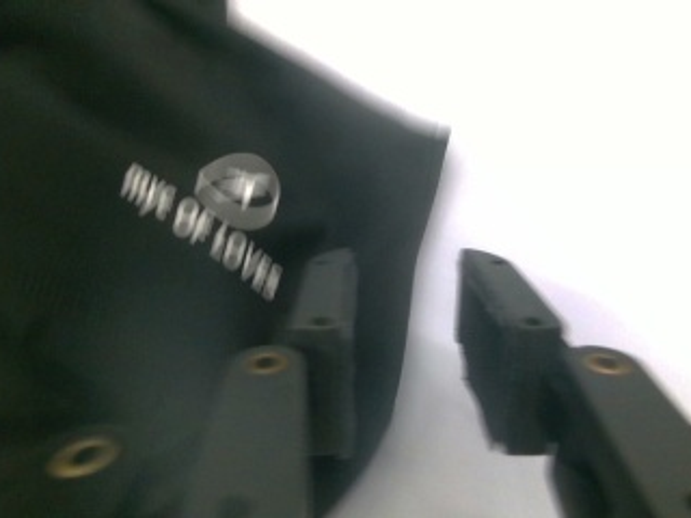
Report the depth value at the surface at (3, 337). (in mm)
Answer:
roughly 132 millimeters
From the viewpoint of this shot, is the logo at (204, 216) under 340 millimeters away?
Answer:
yep
I want to know how far the surface at (545, 488) is from the camera. (in mm)
Answer:
roughly 111 millimeters
In terms of depth, which comes first from the camera: the surface at (372, 108) or the surface at (562, 270)?
Answer:
the surface at (562, 270)
